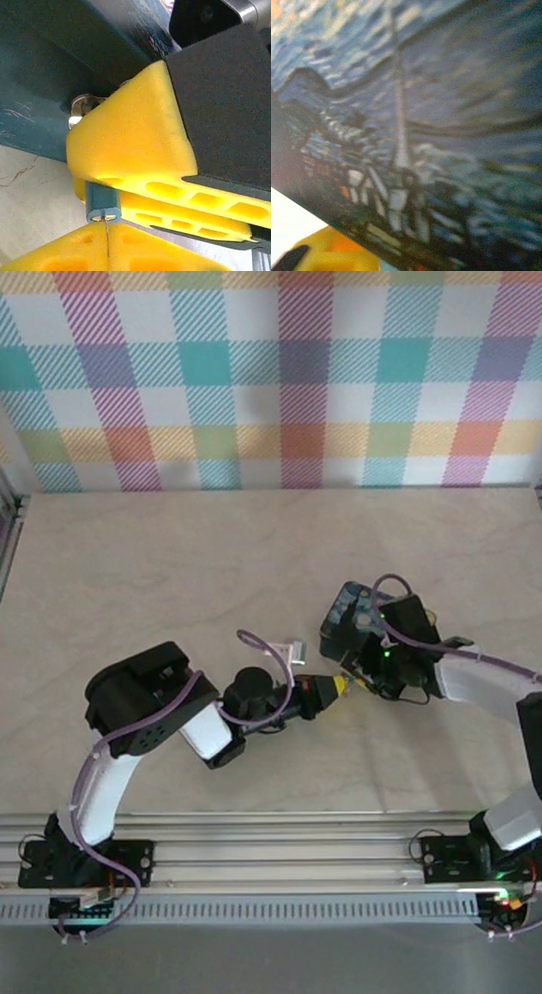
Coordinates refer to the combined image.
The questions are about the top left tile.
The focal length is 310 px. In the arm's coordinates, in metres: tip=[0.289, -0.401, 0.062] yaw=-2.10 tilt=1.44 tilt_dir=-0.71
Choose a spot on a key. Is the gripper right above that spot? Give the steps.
Key: pixel (106, 228)
Going straight down, the gripper lands at: (109, 240)
Offset right in the picture ≈ -0.008 m
Offset up in the picture ≈ -0.002 m
Picture right, in the arm's axes = (cos(yaw), sin(yaw)) = (cos(-2.10), sin(-2.10)) = (-0.505, -0.863)
Picture up, in the arm's axes = (-sin(yaw), cos(yaw)) = (0.863, -0.505)
Move = offset right * picture right + offset up * picture up = -0.008 * (-0.505, -0.863) + (-0.002) * (0.863, -0.505) = (0.002, 0.008) m
Target = tip + move = (0.289, -0.401) + (0.002, 0.008) = (0.291, -0.393) m
Distance to move = sqrt(0.002^2 + 0.008^2) = 0.008 m
Lined up (within 0.02 m)? 0.008 < 0.02, so yes
